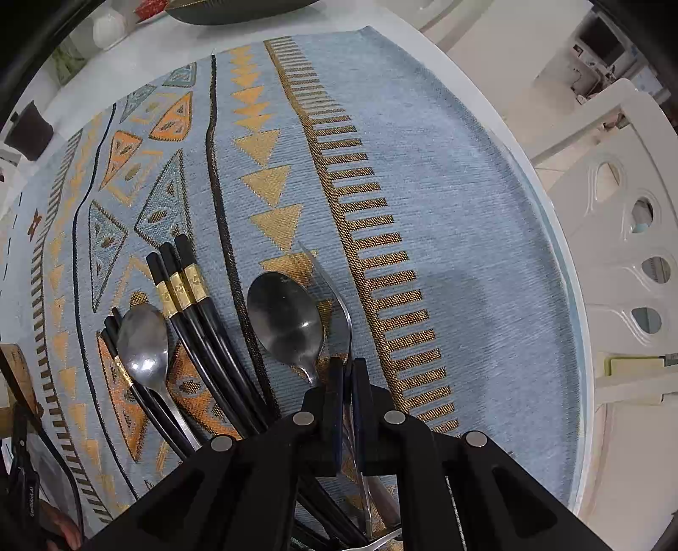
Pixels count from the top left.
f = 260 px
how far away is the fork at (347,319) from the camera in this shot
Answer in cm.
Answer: about 12.5 centimeters
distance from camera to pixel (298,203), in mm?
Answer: about 130 millimeters
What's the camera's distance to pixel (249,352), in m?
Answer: about 0.120 meters
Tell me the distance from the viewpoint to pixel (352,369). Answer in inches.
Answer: about 4.4 inches
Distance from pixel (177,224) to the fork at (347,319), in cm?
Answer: about 11.0 centimeters
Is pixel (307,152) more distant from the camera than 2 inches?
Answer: yes
